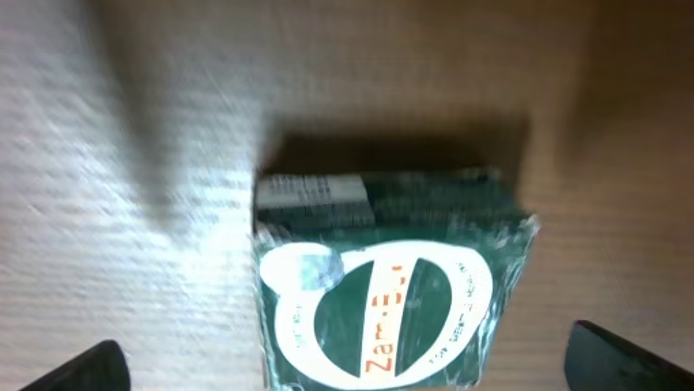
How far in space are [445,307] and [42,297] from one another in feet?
0.355

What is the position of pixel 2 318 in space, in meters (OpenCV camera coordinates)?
(-0.096, 0.034, 0.118)

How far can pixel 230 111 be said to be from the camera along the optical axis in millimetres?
97

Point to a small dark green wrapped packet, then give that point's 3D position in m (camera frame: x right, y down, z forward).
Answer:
(395, 293), at (0.012, 0.023, 0.105)

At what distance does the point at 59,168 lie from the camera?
0.319 feet

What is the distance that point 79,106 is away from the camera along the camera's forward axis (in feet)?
0.297

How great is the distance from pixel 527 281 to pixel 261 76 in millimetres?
107

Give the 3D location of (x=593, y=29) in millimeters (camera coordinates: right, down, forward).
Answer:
(55, -37, 100)

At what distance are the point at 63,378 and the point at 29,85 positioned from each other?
0.187 feet

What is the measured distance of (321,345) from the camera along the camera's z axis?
0.365 ft

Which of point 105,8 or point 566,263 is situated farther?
point 566,263

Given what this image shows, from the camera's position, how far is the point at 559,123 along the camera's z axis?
0.370 ft

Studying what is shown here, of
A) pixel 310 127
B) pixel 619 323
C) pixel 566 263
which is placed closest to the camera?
pixel 310 127

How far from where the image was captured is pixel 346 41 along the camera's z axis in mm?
93

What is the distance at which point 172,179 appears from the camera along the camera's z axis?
0.339ft

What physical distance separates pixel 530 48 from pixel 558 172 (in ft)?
0.125

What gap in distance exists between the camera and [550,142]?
0.380 ft

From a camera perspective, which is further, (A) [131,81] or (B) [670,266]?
(B) [670,266]
